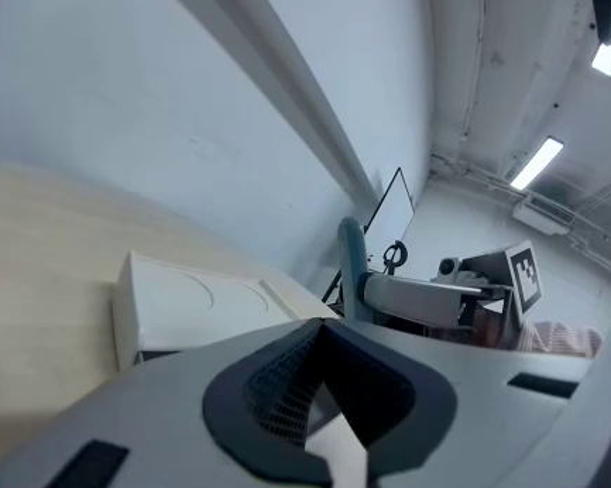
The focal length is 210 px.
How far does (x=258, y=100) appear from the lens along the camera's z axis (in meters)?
0.758

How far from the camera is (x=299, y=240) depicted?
158.5cm

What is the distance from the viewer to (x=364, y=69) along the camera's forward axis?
2.872 ft

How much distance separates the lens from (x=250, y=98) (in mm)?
725

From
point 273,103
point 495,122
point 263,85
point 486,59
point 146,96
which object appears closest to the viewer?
point 146,96

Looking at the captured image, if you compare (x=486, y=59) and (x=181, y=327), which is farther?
(x=486, y=59)

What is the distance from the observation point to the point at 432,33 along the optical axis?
116.7 centimetres

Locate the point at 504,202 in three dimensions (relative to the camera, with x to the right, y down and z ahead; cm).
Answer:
(356.1, -61.5, 284.5)

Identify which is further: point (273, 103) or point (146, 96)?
point (273, 103)

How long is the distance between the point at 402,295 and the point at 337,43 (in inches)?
41.09

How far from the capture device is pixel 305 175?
4.105ft

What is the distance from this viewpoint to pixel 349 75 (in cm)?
82.7

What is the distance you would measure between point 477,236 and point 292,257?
11.180 ft

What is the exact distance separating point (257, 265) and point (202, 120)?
1.903 ft

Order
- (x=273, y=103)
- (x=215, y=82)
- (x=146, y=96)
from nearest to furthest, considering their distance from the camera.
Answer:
(x=146, y=96) < (x=215, y=82) < (x=273, y=103)

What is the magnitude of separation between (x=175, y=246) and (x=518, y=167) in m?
3.902

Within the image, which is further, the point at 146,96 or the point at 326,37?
the point at 326,37

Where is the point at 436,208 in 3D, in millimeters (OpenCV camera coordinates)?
(2426, -608, 3464)

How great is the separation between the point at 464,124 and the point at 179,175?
112.02 inches

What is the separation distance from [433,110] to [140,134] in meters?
2.995

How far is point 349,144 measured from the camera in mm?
1168

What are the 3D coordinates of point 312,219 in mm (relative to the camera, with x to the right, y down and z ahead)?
(51, -183, 1571)

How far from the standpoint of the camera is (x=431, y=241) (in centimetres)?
344.6
